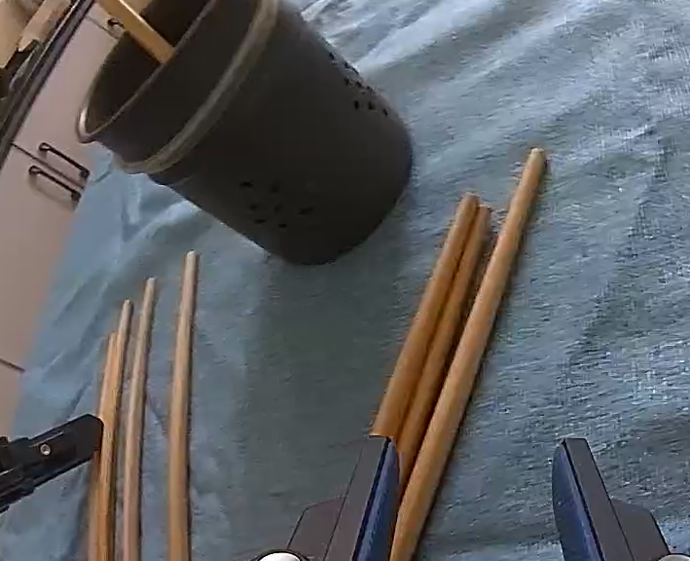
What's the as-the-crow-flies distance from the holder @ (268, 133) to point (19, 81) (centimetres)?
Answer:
129.9 cm.
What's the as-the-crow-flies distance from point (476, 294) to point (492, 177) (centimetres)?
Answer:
4.3 cm.
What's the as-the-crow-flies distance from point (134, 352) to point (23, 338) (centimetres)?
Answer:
83.3 cm.
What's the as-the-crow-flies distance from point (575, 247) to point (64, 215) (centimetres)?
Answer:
114.4 cm.
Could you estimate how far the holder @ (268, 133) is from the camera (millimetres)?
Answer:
180 mm.
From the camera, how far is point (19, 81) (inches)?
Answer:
46.1 in.
